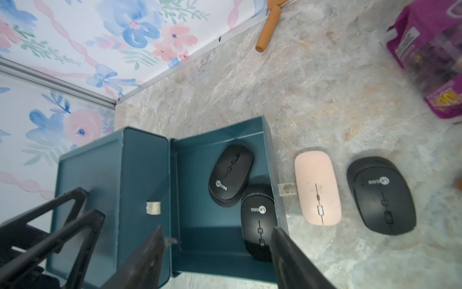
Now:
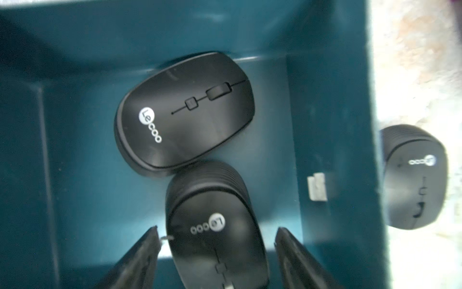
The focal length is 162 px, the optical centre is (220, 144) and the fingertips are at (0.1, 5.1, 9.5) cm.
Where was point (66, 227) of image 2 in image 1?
[181, 214]
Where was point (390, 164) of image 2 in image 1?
[356, 184]
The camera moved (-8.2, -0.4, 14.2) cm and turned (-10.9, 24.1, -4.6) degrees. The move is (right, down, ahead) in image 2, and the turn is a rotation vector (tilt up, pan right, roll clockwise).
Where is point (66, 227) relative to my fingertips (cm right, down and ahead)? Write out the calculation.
Match in image 1: (181, 214)
Lens distortion: small, but non-square pixels can throw off triangulation
Estimated depth ≈ 13.1 cm
Right of the camera ≈ -12.5 cm
Down from the camera ≈ 6.3 cm
From the fingertips = (right, down, depth) - fingertips = (-12.5, 6.3, 13.1) - (0.1, 5.1, 9.5) = (-12.6, 1.2, 3.6) cm
If I closed now, would that point be between the fingertips? no
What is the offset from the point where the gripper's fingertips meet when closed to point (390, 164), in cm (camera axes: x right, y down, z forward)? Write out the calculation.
Match in image 1: (356, 184)
Lens distortion: small
Corrected for the turn = (356, 184) rotated by (10.9, -24.1, 4.6) degrees = (263, 153)
Shift in x = 263 - 390 = -127 px
Pixels from centre = 263 - 220 = 43 px
Depth = (focal length · move right - pixels from centre · move ahead) / shift = (162 · (-8.2) - 43 · 14.2) / (-127) = (-1328.4 - 610.6) / (-127) = -1939 / (-127) = 15.3 cm
Right of the camera = (x - centre x) · depth / focal length = (390 - 220) · 15.3 / 162 = 16.1 cm
Down from the camera = (y - centre y) · depth / focal length = (164 - 144) · 15.3 / 162 = 1.9 cm
From the fingertips = (right, down, depth) - fingertips = (16.1, 1.9, 15.3) - (0.1, 5.1, 9.5) = (16.0, -3.2, 5.8) cm
If I closed now, would that point be between the fingertips? no
